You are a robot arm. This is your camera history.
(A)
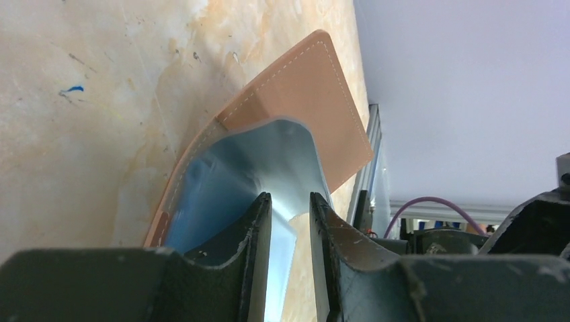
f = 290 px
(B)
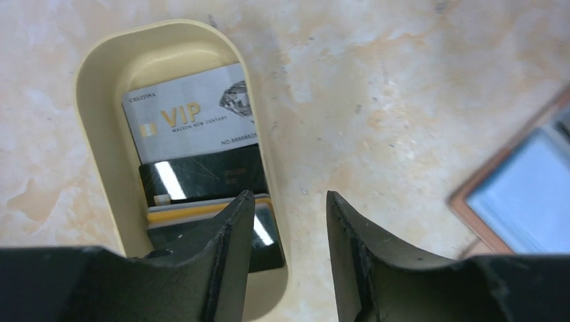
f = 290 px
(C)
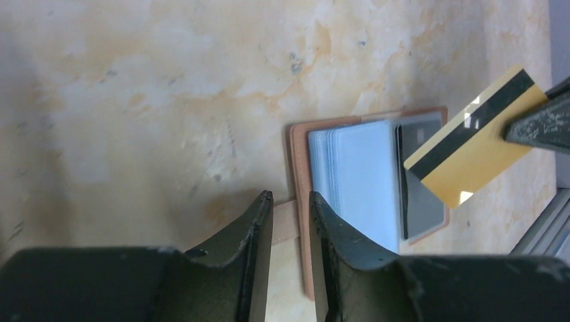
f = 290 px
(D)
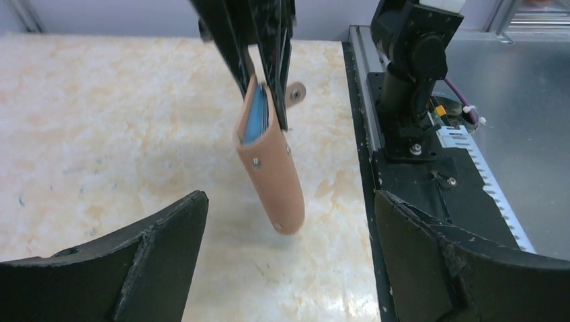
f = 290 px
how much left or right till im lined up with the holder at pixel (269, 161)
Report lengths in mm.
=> The left-right offset of the holder at pixel (269, 161) with respect to the end effector is 13 mm left.
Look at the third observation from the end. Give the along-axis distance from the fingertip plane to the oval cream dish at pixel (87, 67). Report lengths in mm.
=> The oval cream dish at pixel (87, 67) lies ahead of the gripper tips, along the gripper axis, by 66 mm.
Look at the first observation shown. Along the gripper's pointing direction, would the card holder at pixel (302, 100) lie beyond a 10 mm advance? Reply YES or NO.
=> YES
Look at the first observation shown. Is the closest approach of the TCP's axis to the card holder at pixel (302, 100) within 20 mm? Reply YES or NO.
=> NO
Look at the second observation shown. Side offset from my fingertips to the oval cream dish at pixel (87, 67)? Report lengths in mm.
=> The lateral move that lines the hand up with the oval cream dish at pixel (87, 67) is 116 mm left.
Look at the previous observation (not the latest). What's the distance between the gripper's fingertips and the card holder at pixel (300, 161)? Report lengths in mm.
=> From the end effector fingertips to the card holder at pixel (300, 161) it is 24 mm.
